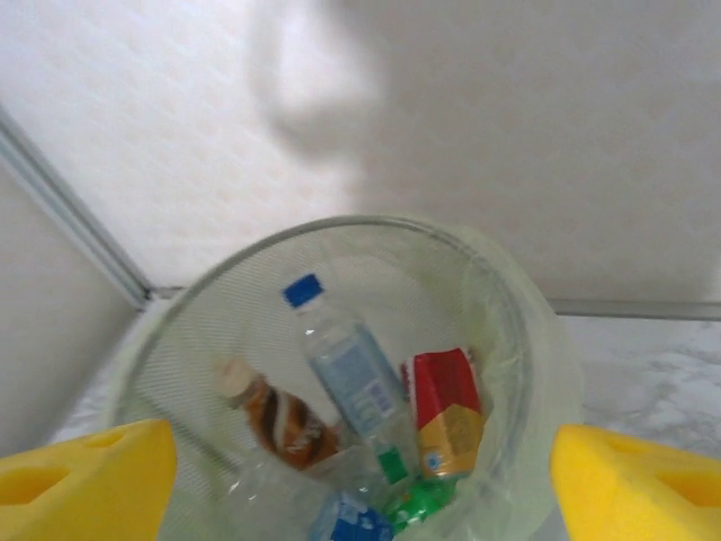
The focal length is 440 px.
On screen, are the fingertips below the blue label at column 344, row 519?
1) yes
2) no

2

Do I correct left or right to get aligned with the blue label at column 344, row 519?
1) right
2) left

2

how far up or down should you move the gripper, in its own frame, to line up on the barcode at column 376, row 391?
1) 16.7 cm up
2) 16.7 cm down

2

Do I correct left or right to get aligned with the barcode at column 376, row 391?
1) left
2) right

2

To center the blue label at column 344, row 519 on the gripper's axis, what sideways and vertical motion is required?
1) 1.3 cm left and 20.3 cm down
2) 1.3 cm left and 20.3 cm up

1

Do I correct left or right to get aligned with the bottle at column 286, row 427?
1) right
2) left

2

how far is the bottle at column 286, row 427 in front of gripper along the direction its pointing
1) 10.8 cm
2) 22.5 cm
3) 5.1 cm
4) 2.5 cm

2

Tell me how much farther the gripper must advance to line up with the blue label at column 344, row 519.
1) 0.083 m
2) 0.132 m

2

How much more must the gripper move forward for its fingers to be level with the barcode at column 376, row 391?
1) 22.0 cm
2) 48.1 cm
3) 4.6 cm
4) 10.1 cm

1

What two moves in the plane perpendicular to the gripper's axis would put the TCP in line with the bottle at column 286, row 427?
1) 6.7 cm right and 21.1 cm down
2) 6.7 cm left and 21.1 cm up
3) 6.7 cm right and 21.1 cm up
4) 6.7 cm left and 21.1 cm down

4

